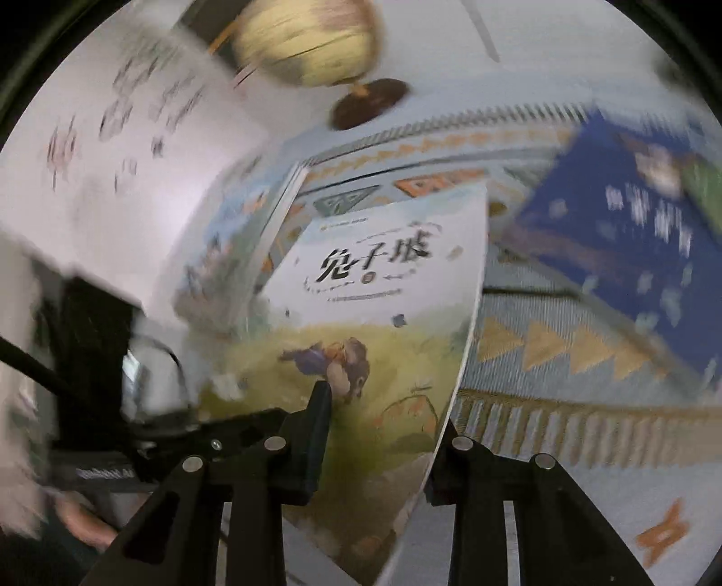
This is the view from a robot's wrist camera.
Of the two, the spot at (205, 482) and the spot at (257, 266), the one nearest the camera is the spot at (205, 482).
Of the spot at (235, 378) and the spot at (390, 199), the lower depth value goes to the spot at (235, 378).
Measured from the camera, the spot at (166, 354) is 37.2 centimetres away.
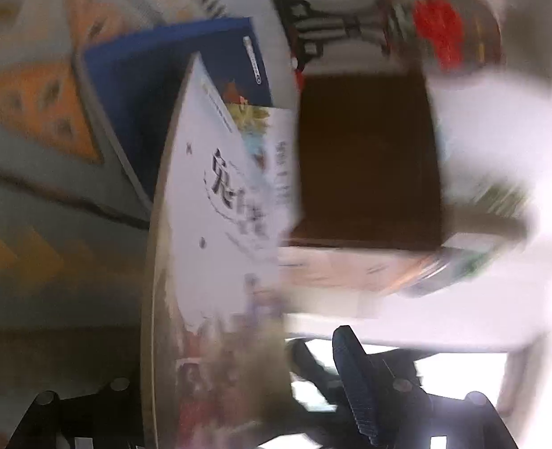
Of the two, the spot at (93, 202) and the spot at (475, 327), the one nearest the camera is the spot at (93, 202).
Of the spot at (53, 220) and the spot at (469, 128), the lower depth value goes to the spot at (53, 220).
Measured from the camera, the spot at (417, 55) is 35.7 centimetres away.
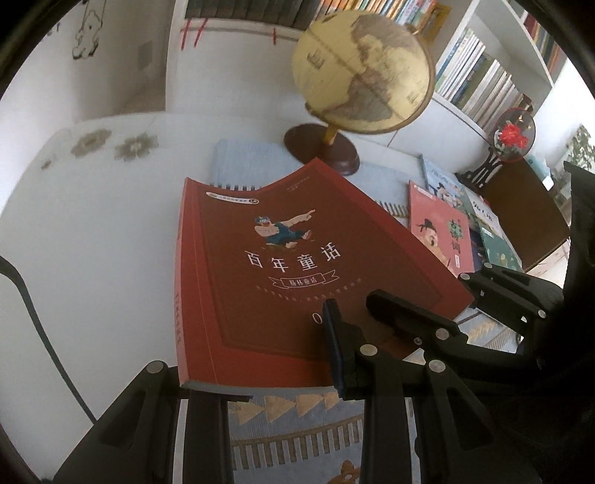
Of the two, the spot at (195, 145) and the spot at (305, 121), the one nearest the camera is the spot at (195, 145).
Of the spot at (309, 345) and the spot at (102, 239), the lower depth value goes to the spot at (309, 345).
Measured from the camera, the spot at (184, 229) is 13.3 centimetres away.
